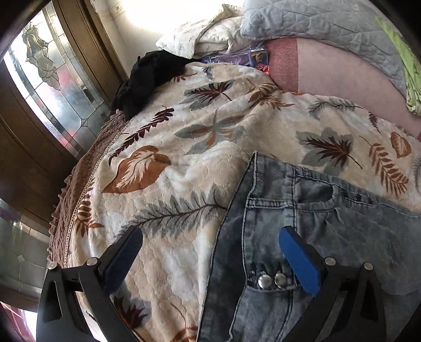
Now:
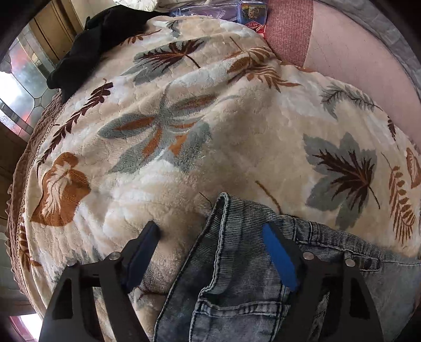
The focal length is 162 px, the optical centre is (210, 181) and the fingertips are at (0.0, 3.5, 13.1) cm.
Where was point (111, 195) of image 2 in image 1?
[189, 164]
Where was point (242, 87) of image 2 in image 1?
[257, 109]
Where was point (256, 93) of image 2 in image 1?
[266, 112]
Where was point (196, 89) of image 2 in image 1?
[232, 112]
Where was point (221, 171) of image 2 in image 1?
[252, 146]
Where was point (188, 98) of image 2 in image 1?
[228, 117]
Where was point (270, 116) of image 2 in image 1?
[274, 123]
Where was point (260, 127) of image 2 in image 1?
[269, 129]
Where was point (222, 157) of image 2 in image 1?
[252, 140]
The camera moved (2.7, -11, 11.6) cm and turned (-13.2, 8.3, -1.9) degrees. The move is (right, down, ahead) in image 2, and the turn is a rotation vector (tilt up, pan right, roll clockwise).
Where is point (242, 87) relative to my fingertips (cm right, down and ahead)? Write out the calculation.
Match in image 1: (257, 109)
Lens distortion: large, but it has little effect on this depth
Without the rotation = (257, 109) rotated by (13.2, -8.3, 1.9) degrees = (240, 63)
Parallax in y = 63 - 87 = -24 px
Pixels from centre = 63 - 181 = -118 px
Depth = (focal length · move down - pixels from centre · move ahead) / parallax = (162 · (-11) - (-118) · 11.6) / (-24) = (-1782 - (-1368.8)) / (-24) = -413.2 / (-24) = 17.2 cm
Right of the camera ≈ 3.9 cm
Down from the camera ≈ -11.4 cm
Offset = (right, down, depth) - fingertips = (3.9, -11.4, 17.2) - (0.0, 3.5, 13.1) = (3.9, -14.9, 4.1) cm
Between the fingers? no
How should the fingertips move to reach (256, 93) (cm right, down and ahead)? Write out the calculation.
Match in image 1: (266, 112)
Lens distortion: large, but it has little effect on this depth
Without the rotation = (266, 112) rotated by (13.2, -8.3, 1.9) degrees = (249, 68)
Parallax in y = 68 - 93 = -25 px
Pixels from centre = 68 - 181 = -113 px
Depth = (focal length · move down - pixels from centre · move ahead) / parallax = (162 · (-11) - (-113) · 11.6) / (-25) = (-1782 - (-1310.8)) / (-25) = -471.2 / (-25) = 18.8 cm
Right of the camera ≈ 6.2 cm
Down from the camera ≈ -11.7 cm
Offset = (right, down, depth) - fingertips = (6.2, -11.7, 18.8) - (0.0, 3.5, 13.1) = (6.2, -15.2, 5.7) cm
Between the fingers? no
